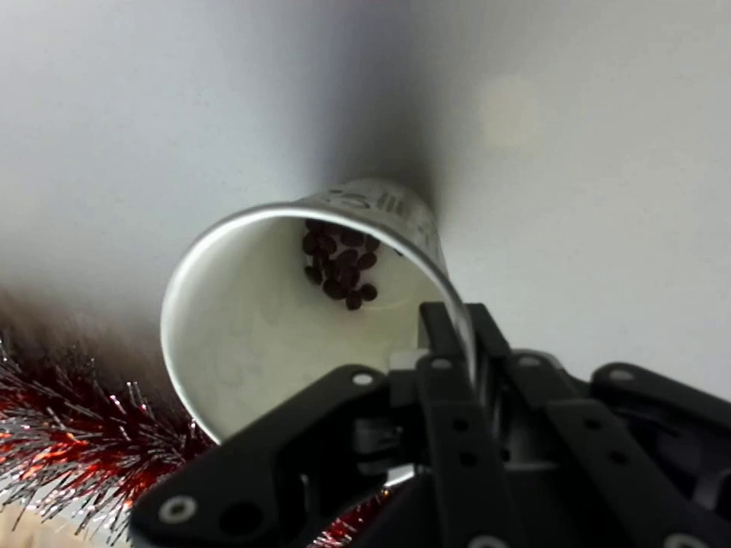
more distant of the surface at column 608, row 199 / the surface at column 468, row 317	the surface at column 608, row 199
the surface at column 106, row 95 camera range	25 cm
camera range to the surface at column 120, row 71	24 cm
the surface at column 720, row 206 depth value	25 cm
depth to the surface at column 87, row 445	28 cm
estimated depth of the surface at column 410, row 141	25 cm
